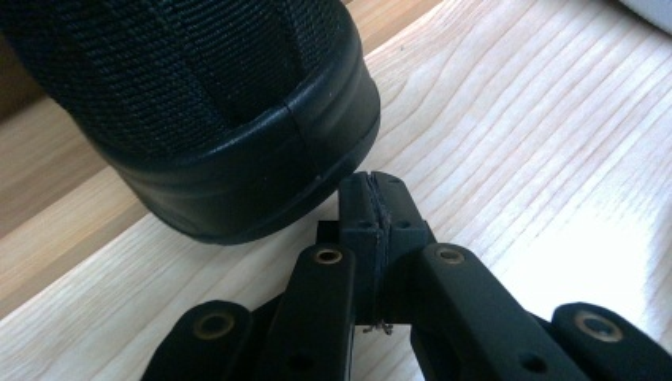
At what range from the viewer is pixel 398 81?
0.14 meters

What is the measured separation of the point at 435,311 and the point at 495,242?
6.2cm

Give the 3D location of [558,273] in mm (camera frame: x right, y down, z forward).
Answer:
(73, 27, 111)

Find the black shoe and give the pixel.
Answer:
(214, 111)

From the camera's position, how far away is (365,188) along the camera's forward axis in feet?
0.31

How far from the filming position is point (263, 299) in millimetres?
115

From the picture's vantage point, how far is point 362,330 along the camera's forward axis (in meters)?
0.11

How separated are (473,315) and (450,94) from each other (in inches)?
4.16

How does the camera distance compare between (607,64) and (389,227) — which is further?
(607,64)

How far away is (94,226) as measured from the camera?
119 mm

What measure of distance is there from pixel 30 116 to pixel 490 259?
191 mm

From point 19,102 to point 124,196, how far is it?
77mm

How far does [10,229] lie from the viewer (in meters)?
0.12

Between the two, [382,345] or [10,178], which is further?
[10,178]

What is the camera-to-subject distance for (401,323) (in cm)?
8.5

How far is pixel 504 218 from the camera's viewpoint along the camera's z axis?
12.0 cm

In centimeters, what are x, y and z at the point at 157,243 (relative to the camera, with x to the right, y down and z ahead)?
(-6.5, 1.9, 12.5)
